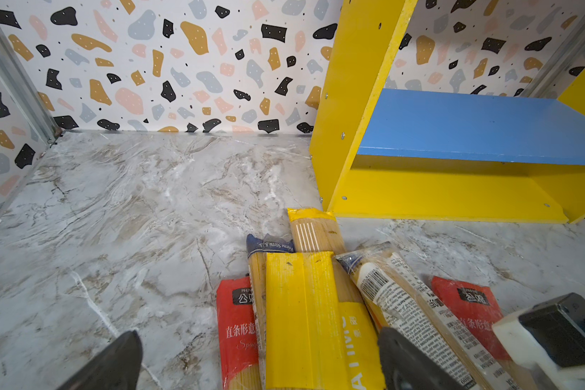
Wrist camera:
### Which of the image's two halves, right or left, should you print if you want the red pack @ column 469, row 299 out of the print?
left

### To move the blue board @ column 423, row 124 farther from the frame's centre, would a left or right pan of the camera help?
left

